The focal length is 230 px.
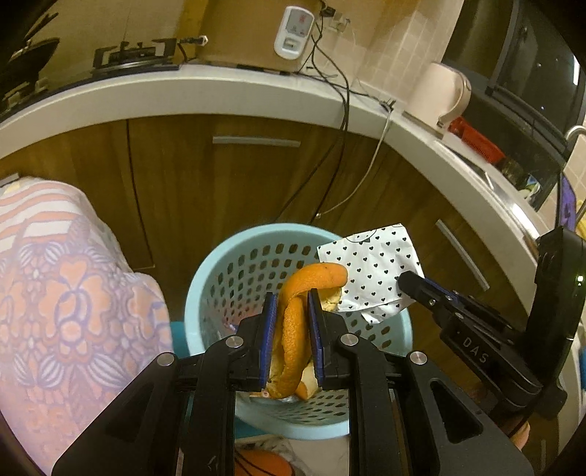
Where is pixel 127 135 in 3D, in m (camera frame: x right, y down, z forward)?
(-0.231, -0.150, 0.225)

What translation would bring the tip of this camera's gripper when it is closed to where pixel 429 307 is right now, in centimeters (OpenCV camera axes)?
(10.4, 1.4, 1.3)

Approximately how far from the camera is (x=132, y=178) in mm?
279

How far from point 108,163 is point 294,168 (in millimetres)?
321

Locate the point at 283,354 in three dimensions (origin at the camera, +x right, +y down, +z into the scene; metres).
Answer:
(-0.005, 0.057, 0.105)

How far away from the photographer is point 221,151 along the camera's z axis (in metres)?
0.315

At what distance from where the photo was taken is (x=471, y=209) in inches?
10.01

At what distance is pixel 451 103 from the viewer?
0.436 meters

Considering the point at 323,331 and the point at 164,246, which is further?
the point at 164,246

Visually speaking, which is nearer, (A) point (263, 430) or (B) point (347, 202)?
(A) point (263, 430)

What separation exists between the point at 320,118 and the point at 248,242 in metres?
0.219

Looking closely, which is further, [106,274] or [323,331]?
[106,274]

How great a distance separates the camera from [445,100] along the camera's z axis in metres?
0.443

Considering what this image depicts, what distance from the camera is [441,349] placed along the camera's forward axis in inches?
12.66

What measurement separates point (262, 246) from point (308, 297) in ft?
0.675

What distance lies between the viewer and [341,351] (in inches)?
2.86

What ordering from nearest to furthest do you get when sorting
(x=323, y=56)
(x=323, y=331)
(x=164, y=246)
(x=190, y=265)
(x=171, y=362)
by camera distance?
(x=171, y=362)
(x=323, y=331)
(x=164, y=246)
(x=190, y=265)
(x=323, y=56)

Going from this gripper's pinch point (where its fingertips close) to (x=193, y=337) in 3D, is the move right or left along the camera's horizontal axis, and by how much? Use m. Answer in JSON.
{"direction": "left", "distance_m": 0.091}

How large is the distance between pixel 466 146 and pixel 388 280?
837mm

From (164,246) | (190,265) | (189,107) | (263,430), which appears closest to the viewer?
(263,430)

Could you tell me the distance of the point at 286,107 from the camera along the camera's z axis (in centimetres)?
28.2

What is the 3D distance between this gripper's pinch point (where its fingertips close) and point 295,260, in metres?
0.223

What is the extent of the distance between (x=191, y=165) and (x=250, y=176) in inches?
4.16

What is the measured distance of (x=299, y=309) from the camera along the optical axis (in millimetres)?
112

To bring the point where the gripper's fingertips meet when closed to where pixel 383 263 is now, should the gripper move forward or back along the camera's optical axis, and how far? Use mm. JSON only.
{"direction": "forward", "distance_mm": 55}

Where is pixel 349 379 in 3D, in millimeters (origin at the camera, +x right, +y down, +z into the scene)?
(18, 45, 63)

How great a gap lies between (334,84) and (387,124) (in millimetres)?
319
